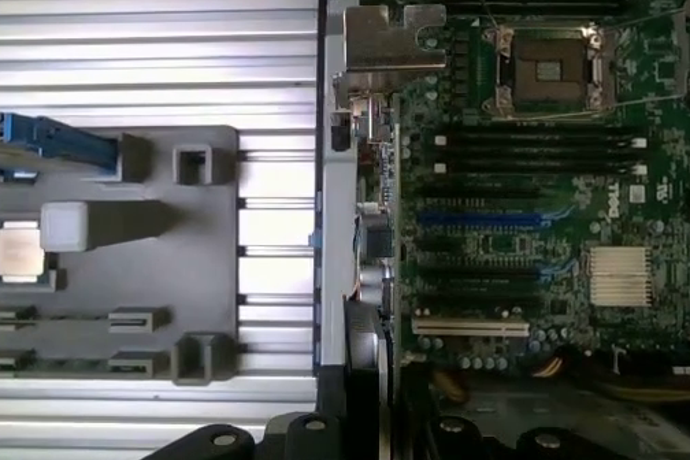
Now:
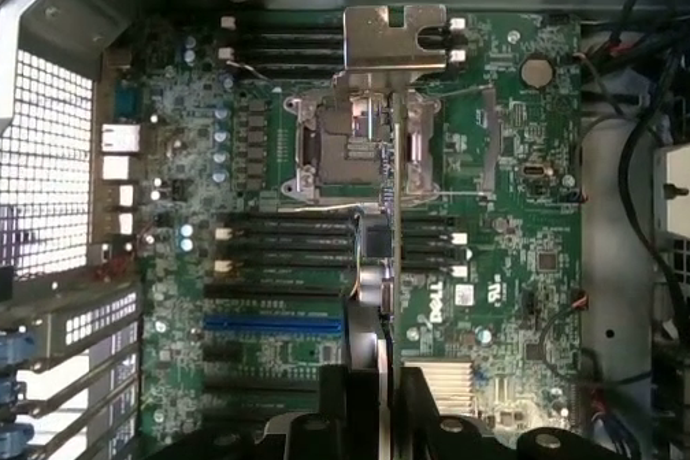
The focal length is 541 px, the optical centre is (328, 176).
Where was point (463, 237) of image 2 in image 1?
[643, 142]
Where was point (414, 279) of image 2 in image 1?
[594, 181]
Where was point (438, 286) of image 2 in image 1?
[615, 187]
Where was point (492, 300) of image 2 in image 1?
[660, 198]
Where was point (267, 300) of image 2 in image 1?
[470, 199]
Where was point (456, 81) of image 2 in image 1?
[626, 16]
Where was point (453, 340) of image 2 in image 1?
[629, 231]
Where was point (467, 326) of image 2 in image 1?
[640, 220]
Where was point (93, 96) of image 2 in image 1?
hidden
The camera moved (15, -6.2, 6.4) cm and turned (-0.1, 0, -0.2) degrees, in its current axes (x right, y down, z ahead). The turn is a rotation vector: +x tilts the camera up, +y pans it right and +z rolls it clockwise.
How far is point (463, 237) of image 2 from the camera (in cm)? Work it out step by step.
Match in image 1: (643, 142)
Lens distortion: small
Corrected for the turn = (643, 142) rotated by (0.1, 0, 0.2) degrees = (643, 142)
Parallax in x = 643 - 463 = 180 px
Pixels from centre = 643 - 328 = 315 px
Depth = (focal length * move right - pixels from centre * move ahead) / parallax = (541 * 15 - 315 * 6.4) / 180 = (8115 - 2016) / 180 = 6099 / 180 = 33.9 cm
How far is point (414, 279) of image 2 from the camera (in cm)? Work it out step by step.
Match in image 1: (594, 181)
Lens distortion: small
Corrected for the turn = (594, 181) rotated by (0.1, 0, 0.2) degrees = (594, 181)
Parallax in x = 594 - 414 = 180 px
Pixels from centre = 594 - 328 = 266 px
Depth = (focal length * move right - pixels from centre * move ahead) / parallax = (541 * 15 - 266 * 6.4) / 180 = (8115 - 1702.4) / 180 = 6412.6 / 180 = 35.6 cm
